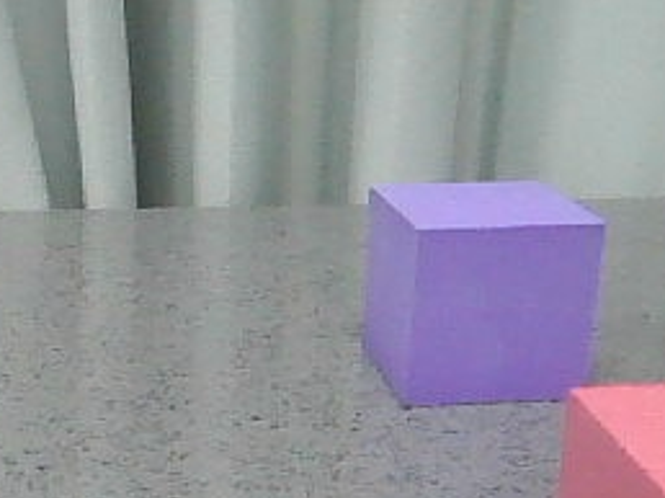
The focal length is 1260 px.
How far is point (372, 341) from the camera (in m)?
0.45
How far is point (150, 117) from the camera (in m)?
0.67
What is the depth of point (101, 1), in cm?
61.8
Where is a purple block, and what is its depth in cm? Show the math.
Location: (480, 282)
Edges: (367, 292), (596, 292)
Apparent size = 596 - 367 = 229 px
Physical size: about 7.8 cm
Depth = focal length * physical size / apparent size = 1260 * 7.8 / 229 = 42.9 cm
